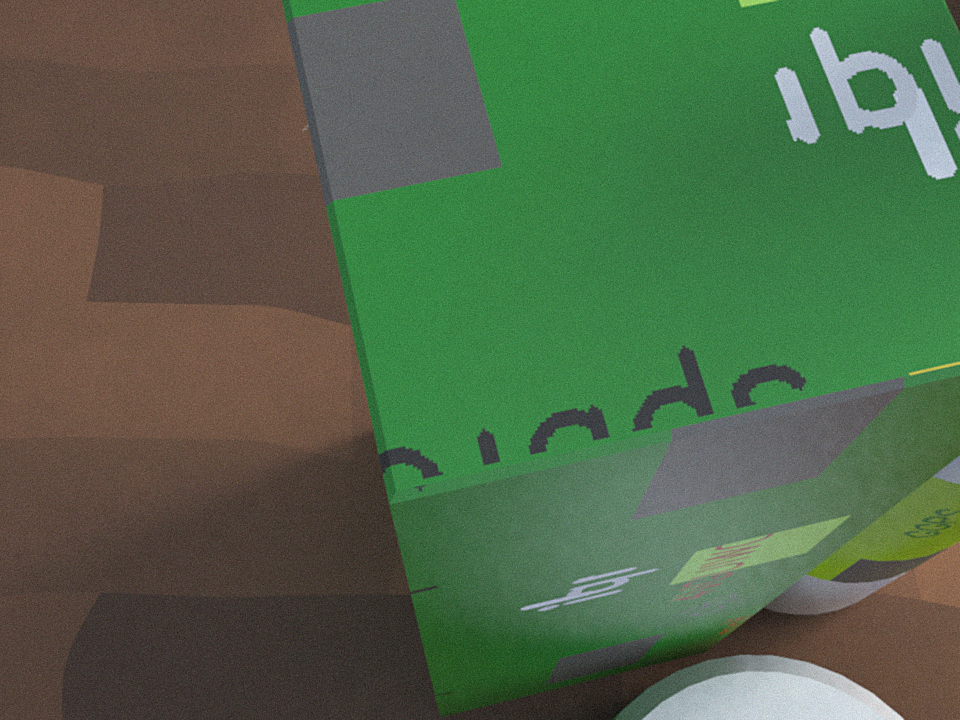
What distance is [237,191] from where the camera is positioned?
1.101 ft

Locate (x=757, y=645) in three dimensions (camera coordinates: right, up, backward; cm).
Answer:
(6.8, -7.0, -28.9)

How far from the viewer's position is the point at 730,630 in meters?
0.255

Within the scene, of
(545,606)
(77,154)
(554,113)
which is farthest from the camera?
(77,154)

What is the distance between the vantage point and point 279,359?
316 mm

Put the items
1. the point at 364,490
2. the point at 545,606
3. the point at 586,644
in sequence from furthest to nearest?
the point at 364,490, the point at 586,644, the point at 545,606

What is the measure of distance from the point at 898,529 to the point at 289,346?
169 millimetres

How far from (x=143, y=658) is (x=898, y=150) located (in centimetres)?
23.2

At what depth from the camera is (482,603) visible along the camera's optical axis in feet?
0.506

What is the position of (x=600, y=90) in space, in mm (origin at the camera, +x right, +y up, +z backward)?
(12, 26, -115)

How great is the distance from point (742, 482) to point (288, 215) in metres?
0.230

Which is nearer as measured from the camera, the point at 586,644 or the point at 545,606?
the point at 545,606

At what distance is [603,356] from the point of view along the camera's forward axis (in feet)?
0.343

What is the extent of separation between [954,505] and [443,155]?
0.125 meters

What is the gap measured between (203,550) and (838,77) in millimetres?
222

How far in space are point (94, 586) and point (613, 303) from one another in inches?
8.82

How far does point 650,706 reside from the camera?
0.250 m

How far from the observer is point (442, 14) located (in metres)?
0.119

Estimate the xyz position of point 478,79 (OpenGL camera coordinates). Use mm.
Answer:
(0, 28, -116)

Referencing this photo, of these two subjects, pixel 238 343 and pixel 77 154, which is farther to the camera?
pixel 77 154

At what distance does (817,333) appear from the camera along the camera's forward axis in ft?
0.347

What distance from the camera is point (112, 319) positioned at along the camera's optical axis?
32.0cm

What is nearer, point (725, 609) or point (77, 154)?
point (725, 609)
